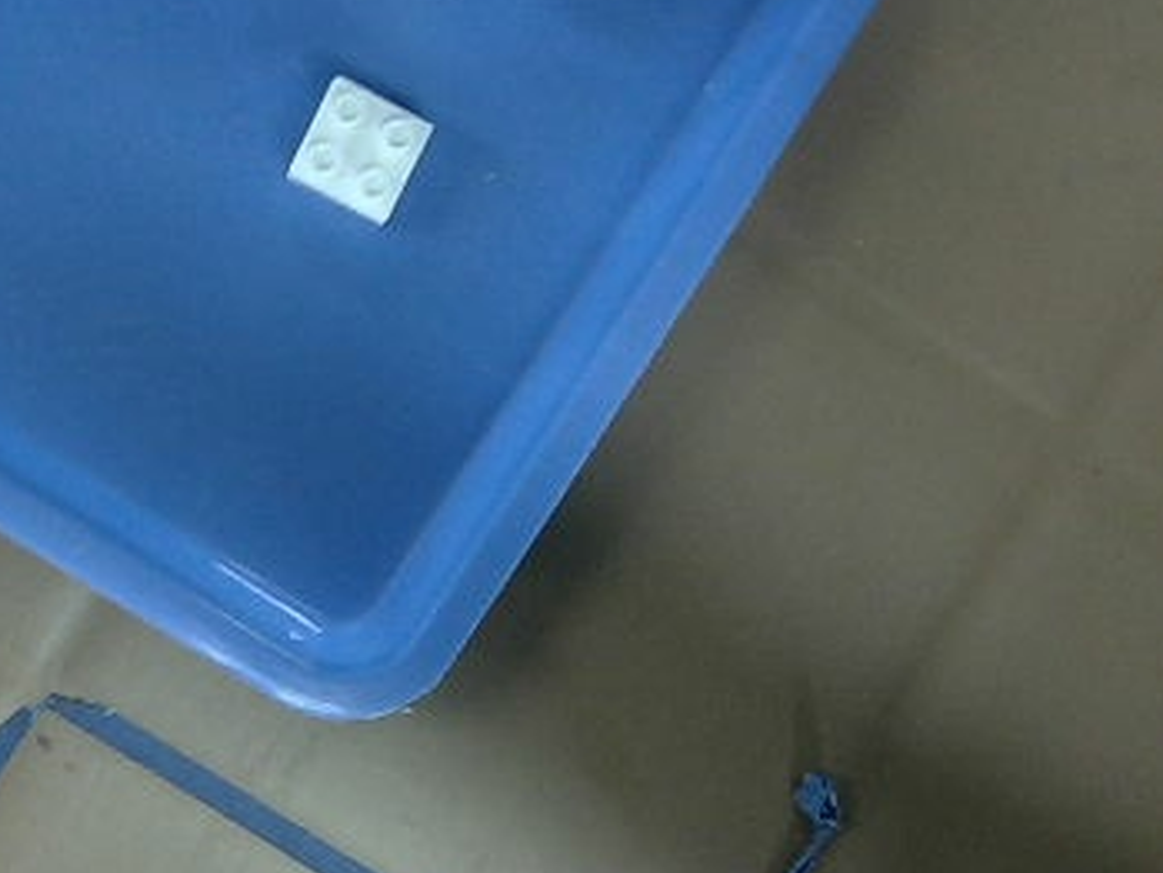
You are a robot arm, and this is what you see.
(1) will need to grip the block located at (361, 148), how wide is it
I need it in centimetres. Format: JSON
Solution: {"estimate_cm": 3.2}
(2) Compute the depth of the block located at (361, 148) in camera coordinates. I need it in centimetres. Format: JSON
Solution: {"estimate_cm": 47.1}
